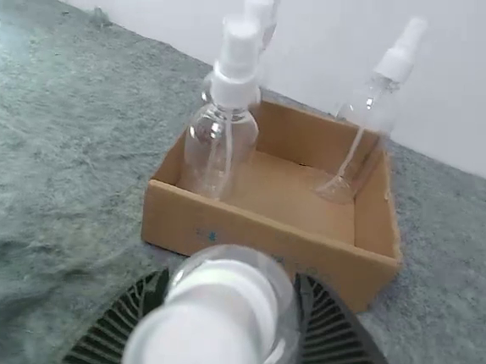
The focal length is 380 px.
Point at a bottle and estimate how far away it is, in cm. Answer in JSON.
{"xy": [371, 107], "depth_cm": 30.4}
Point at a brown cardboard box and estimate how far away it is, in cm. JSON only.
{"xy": [354, 267], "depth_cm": 23.0}
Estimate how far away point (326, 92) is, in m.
0.476
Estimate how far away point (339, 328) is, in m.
0.097
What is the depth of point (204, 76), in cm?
49.4
